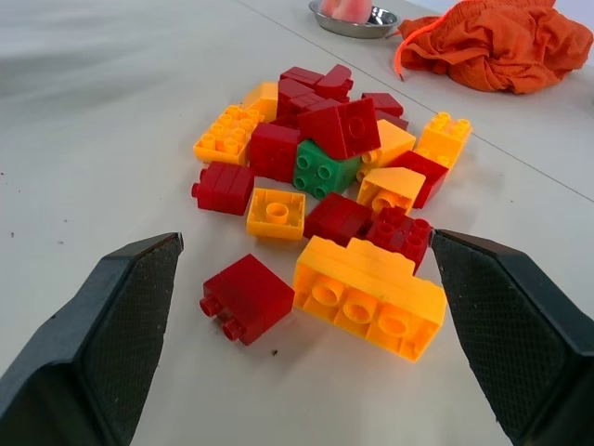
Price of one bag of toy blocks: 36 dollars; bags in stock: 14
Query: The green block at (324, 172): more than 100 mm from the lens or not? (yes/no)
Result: yes
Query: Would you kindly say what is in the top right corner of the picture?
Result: It is a crumpled piece of orange fabric with a cord.
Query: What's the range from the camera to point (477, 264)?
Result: 79 mm
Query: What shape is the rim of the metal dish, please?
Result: Round
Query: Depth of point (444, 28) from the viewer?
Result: 421 mm
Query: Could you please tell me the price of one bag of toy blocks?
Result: 36 dollars
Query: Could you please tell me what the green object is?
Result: It is a toy building block with round studs.
